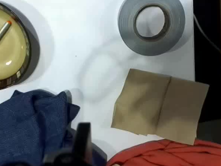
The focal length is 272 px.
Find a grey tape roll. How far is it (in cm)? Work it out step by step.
Pixel: (152, 21)
Edges: (117, 21), (185, 21)
Apparent size = 185 - 117 = 68 px
Physical size ≈ 15.9 cm
Depth = focal length · physical size / apparent size = 272 · 15.9 / 68 = 63.6 cm
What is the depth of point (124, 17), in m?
0.634
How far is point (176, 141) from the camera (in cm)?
75.0
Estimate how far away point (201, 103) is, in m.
0.732
